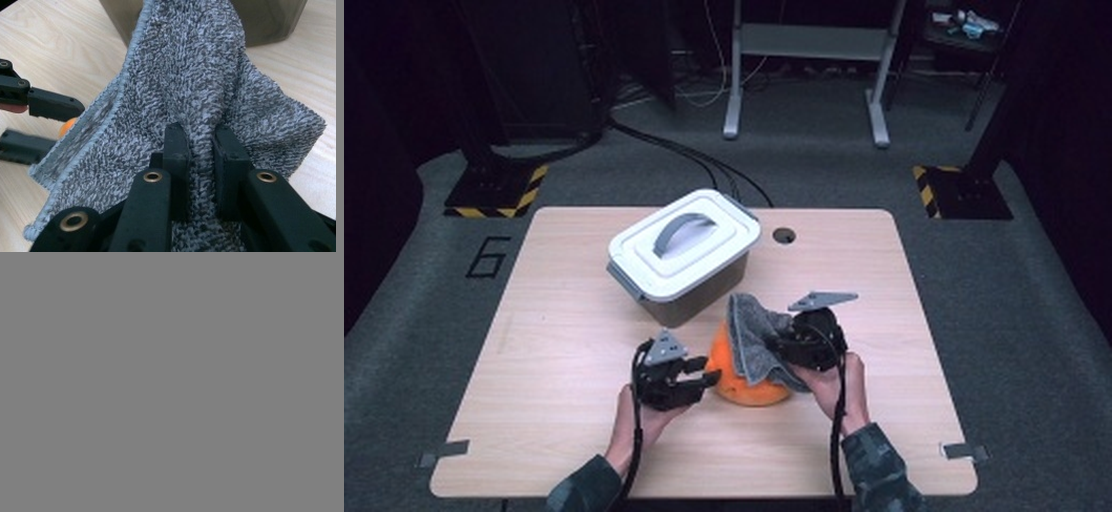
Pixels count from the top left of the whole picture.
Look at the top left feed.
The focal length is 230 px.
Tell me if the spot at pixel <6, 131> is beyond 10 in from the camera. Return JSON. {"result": false}
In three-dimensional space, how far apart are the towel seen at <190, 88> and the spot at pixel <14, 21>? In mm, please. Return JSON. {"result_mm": 437}
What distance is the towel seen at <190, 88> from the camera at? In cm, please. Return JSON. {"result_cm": 10.0}
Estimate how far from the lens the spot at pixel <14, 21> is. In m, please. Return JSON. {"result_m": 0.399}
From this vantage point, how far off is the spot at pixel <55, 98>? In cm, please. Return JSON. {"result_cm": 17.4}
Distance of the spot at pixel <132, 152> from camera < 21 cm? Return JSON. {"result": true}
